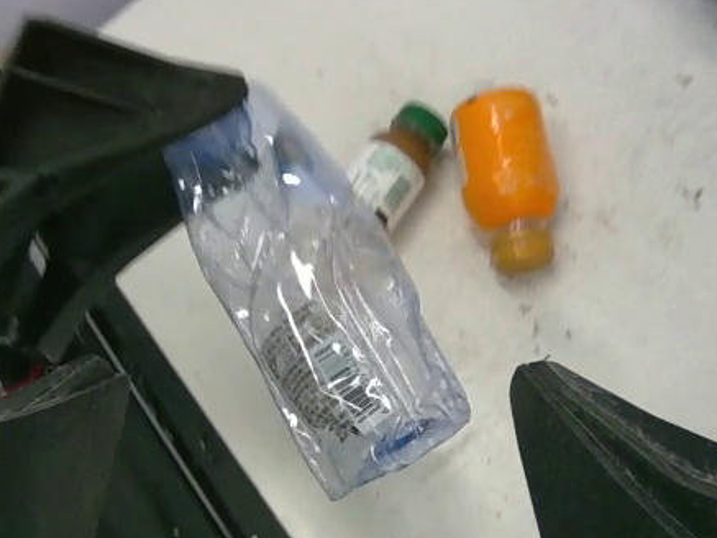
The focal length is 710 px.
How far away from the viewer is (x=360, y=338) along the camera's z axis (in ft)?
0.71

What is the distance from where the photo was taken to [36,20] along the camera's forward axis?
243 millimetres

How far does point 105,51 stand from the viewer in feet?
0.83

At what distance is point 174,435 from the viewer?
50.8 cm

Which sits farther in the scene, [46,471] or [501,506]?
[501,506]

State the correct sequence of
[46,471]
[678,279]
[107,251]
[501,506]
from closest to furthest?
[46,471] → [107,251] → [501,506] → [678,279]

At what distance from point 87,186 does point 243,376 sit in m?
0.29

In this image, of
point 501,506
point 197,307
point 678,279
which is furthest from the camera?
point 197,307

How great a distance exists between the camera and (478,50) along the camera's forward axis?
0.58 meters

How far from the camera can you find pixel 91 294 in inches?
11.24

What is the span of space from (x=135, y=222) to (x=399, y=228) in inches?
10.67

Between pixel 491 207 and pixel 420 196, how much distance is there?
0.269 ft

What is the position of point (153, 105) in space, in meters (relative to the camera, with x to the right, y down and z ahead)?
(-0.073, -0.058, 0.251)

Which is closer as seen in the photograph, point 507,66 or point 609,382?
point 609,382

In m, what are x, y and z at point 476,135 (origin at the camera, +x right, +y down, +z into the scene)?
(0.077, -0.088, 0.474)

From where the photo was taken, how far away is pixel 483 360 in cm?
47.5

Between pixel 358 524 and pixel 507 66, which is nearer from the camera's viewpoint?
pixel 358 524

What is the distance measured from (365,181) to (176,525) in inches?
10.57

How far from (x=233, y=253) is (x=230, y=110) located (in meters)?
0.06

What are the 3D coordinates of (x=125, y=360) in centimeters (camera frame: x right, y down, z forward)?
(-18.1, 7.1, 54.5)

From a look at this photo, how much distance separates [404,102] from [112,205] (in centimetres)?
33.7

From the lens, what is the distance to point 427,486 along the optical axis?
0.45 meters

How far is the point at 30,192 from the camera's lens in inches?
8.81
